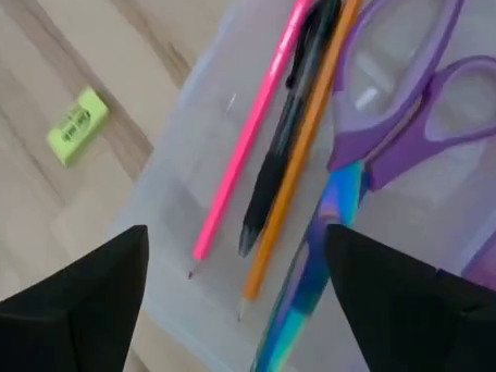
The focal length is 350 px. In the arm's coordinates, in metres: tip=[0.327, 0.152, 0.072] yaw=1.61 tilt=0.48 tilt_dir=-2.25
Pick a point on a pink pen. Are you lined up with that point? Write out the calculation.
Pink pen: at (269, 85)
Going straight down, the gripper lands at: (274, 208)
Error right in the image: about -0.004 m
Error up in the image: about 0.061 m
Image right, in the arm's axes = (cos(yaw), sin(yaw)) = (cos(1.61), sin(1.61)) = (-0.039, 0.999)
Image up, in the arm's axes = (-sin(yaw), cos(yaw)) = (-0.999, -0.039)
Move = error right * image right + error up * image up = -0.004 * (-0.039, 0.999) + 0.061 * (-0.999, -0.039) = (-0.061, -0.006) m
Target = tip + move = (0.327, 0.152) + (-0.061, -0.006) = (0.266, 0.146) m
Length of the move = sqrt((-0.061)^2 + (-0.006)^2) = 0.061 m
Lined up (within 0.02 m)? 0.061 >= 0.02, so no
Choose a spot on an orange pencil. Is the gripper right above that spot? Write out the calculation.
Orange pencil: at (326, 71)
Going straight down, the gripper lands at: (274, 208)
Error right in the image: about 0.024 m
Error up in the image: about 0.065 m
Image right, in the arm's axes = (cos(yaw), sin(yaw)) = (cos(1.61), sin(1.61)) = (-0.039, 0.999)
Image up, in the arm's axes = (-sin(yaw), cos(yaw)) = (-0.999, -0.039)
Move = error right * image right + error up * image up = 0.024 * (-0.039, 0.999) + 0.065 * (-0.999, -0.039) = (-0.066, 0.021) m
Target = tip + move = (0.327, 0.152) + (-0.066, 0.021) = (0.261, 0.173) m
Length of the move = sqrt((-0.066)^2 + 0.021^2) = 0.069 m
Lined up (within 0.02 m)? 0.069 >= 0.02, so no
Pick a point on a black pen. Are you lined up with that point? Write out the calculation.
Black pen: at (322, 19)
Going straight down, the gripper lands at: (274, 208)
Error right in the image: about 0.022 m
Error up in the image: about 0.090 m
Image right, in the arm's axes = (cos(yaw), sin(yaw)) = (cos(1.61), sin(1.61)) = (-0.039, 0.999)
Image up, in the arm's axes = (-sin(yaw), cos(yaw)) = (-0.999, -0.039)
Move = error right * image right + error up * image up = 0.022 * (-0.039, 0.999) + 0.090 * (-0.999, -0.039) = (-0.091, 0.018) m
Target = tip + move = (0.327, 0.152) + (-0.091, 0.018) = (0.236, 0.170) m
Length of the move = sqrt((-0.091)^2 + 0.018^2) = 0.093 m
Lined up (within 0.02 m)? 0.093 >= 0.02, so no
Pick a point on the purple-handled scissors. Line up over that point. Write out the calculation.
Purple-handled scissors: at (387, 141)
Going straight down, the gripper lands at: (274, 208)
Error right in the image: about 0.048 m
Error up in the image: about 0.031 m
Image right, in the arm's axes = (cos(yaw), sin(yaw)) = (cos(1.61), sin(1.61)) = (-0.039, 0.999)
Image up, in the arm's axes = (-sin(yaw), cos(yaw)) = (-0.999, -0.039)
Move = error right * image right + error up * image up = 0.048 * (-0.039, 0.999) + 0.031 * (-0.999, -0.039) = (-0.033, 0.047) m
Target = tip + move = (0.327, 0.152) + (-0.033, 0.047) = (0.294, 0.199) m
Length of the move = sqrt((-0.033)^2 + 0.047^2) = 0.057 m
Already lined up (within 0.02 m)? 0.057 >= 0.02, so no
